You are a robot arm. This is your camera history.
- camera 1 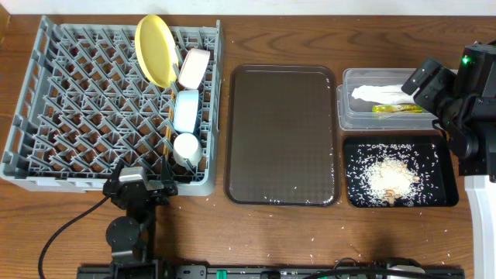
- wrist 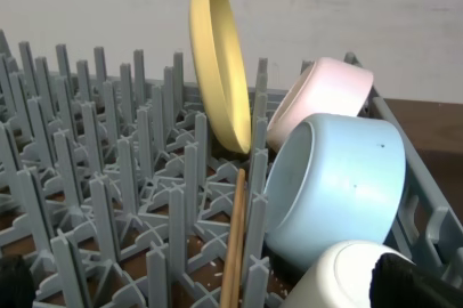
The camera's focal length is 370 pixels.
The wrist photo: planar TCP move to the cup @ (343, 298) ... 2.5 in right; 2.2 in down
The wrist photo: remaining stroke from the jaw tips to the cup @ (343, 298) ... 1.6 in
